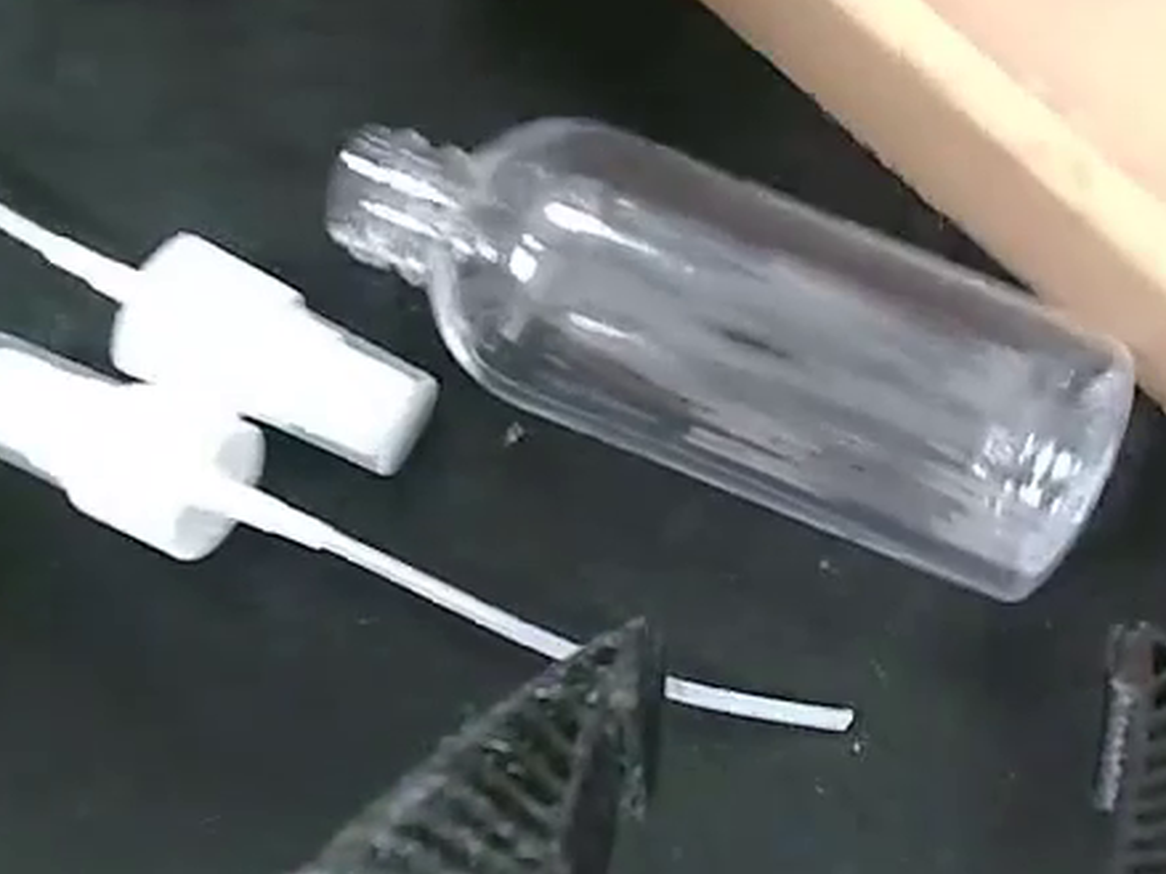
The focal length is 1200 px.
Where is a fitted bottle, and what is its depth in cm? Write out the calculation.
Position in the image: (646, 298)
Edge pixels: (336, 174), (1102, 483)
Size in pixels = √((1102 - 336)² + (483 - 174)²) = 826 px
True size ≈ 11.1 cm
Depth = focal length · true size / size in pixels = 1200 · 11.1 / 826 = 16.1 cm
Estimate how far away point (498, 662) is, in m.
0.194
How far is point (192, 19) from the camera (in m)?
0.184
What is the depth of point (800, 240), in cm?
16.6
